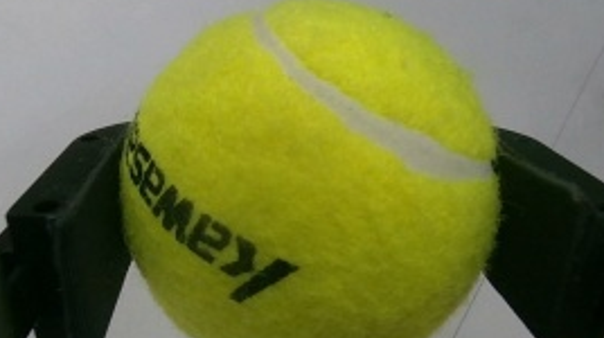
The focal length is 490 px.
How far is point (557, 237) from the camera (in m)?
0.082
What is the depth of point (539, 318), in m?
0.087
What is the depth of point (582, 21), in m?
0.310
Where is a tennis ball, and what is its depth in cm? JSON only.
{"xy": [309, 183], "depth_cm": 7.0}
